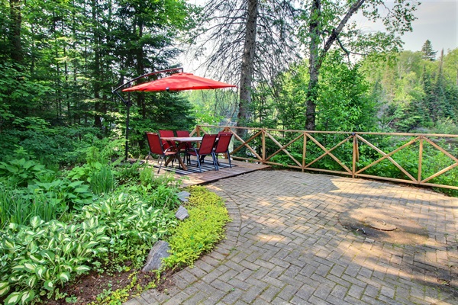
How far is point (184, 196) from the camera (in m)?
3.455
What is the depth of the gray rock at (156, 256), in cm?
202.7
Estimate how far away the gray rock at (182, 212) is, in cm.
279.7
